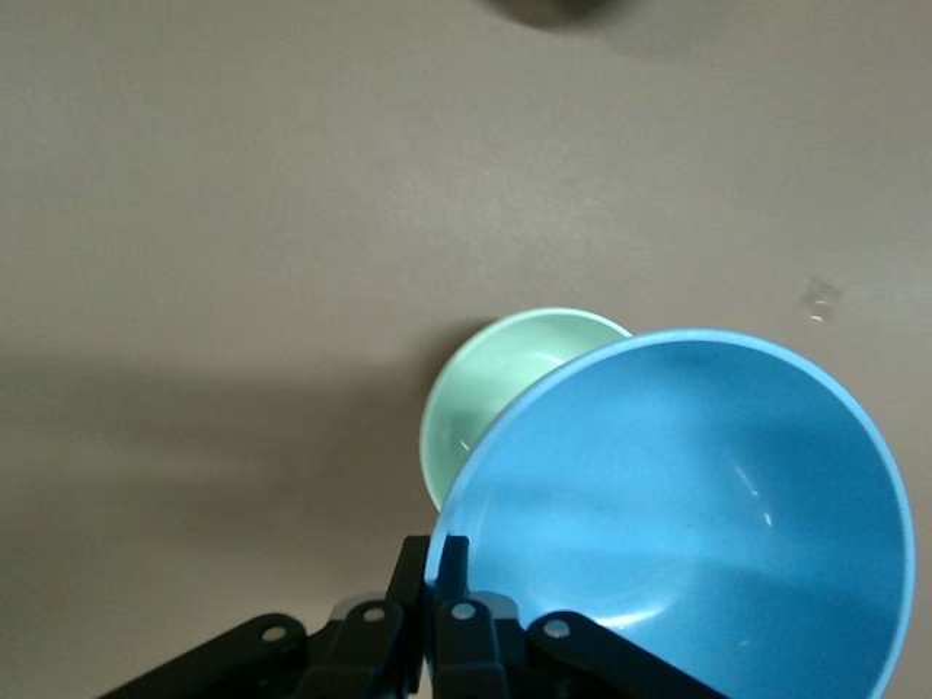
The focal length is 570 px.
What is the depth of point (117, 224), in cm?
27.9
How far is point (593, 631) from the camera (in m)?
0.109
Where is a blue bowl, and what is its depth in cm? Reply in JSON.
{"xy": [688, 488], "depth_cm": 18.7}
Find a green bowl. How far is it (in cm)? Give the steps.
Location: (529, 342)
Edge pixels: (420, 453), (579, 310)
Span in the image = sqrt((579 - 420)^2 + (453 - 310)^2) = 214 px
Actual span: about 11.1 cm
Distance = focal length * actual span / span in the image = 570 * 11.1 / 214 = 29.6 cm
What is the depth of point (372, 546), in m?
0.330
